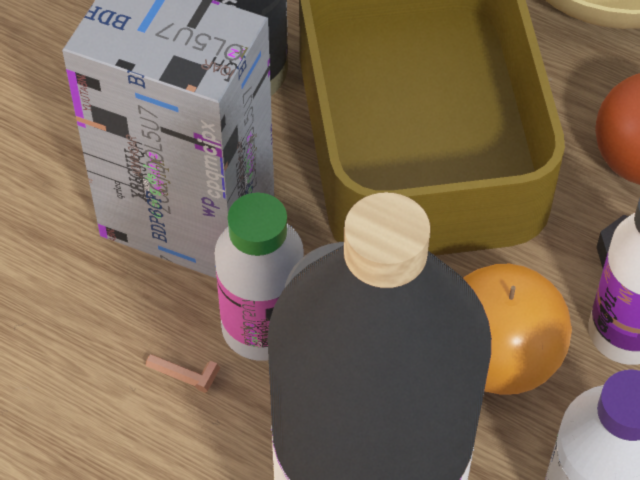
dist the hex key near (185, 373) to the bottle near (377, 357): 30 centimetres.
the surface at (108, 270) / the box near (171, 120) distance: 15 centimetres.
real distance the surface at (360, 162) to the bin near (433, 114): 6 centimetres.
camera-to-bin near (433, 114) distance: 98 centimetres.
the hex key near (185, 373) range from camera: 88 centimetres.
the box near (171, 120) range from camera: 80 centimetres.
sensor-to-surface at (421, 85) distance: 99 centimetres.
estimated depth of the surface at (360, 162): 96 centimetres.
